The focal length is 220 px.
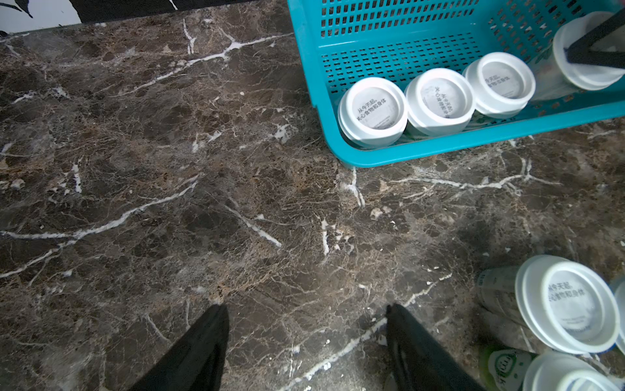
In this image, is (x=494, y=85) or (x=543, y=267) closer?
(x=543, y=267)

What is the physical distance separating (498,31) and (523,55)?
0.060 meters

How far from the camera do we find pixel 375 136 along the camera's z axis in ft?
0.701

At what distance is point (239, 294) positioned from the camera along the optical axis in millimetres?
244

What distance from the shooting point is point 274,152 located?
0.963ft

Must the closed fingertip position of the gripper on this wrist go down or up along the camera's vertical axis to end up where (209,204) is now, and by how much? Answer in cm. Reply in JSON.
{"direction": "up", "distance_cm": 3.3}

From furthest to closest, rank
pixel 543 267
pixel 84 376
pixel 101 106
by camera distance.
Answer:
1. pixel 101 106
2. pixel 84 376
3. pixel 543 267

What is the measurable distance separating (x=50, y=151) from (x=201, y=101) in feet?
0.654

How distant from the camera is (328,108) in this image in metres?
0.191

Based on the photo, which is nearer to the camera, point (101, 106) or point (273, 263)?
point (273, 263)

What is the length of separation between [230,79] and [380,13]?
0.783 feet

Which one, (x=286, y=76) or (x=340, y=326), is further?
(x=286, y=76)

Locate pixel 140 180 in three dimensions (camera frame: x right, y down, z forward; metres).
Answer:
(-0.211, -0.011, 0.278)

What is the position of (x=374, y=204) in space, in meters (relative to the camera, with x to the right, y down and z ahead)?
(0.085, 0.018, 0.277)

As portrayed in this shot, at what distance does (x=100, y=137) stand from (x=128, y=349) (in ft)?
0.816

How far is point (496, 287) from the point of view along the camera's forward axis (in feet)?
0.731

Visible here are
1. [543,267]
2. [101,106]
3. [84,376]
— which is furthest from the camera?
[101,106]

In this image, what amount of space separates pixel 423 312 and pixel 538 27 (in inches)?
14.81

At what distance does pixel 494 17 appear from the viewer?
33.4 cm

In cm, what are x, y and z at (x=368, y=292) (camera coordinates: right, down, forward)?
(7.0, 10.9, 24.8)

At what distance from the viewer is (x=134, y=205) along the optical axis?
26.9 centimetres

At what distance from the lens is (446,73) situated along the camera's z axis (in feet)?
0.771

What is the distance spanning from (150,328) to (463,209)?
38.6cm

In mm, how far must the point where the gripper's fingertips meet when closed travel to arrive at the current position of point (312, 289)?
162

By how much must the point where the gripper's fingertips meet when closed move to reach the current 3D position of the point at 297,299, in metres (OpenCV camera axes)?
(-0.011, 0.065, 0.149)

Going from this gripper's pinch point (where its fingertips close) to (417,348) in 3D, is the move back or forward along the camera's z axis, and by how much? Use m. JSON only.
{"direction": "back", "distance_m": 0.026}

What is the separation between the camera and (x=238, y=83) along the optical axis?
32.3 centimetres
